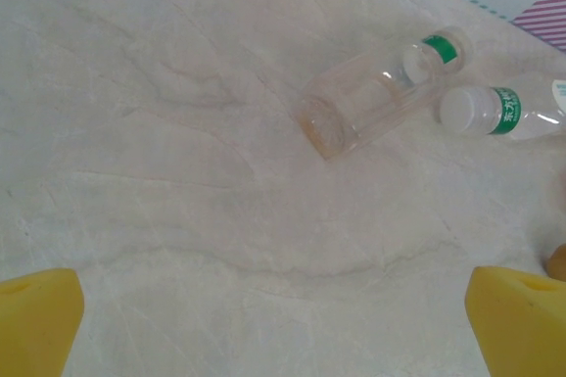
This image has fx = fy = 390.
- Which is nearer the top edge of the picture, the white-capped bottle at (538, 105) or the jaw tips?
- The white-capped bottle at (538, 105) is nearer the top of the picture than the jaw tips.
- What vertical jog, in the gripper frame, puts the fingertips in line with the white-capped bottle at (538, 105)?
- The gripper should go 3.5 cm down.
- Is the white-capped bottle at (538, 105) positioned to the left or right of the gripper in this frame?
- The answer is right.
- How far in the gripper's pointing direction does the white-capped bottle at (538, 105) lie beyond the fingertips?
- About 22.0 cm along the axis.
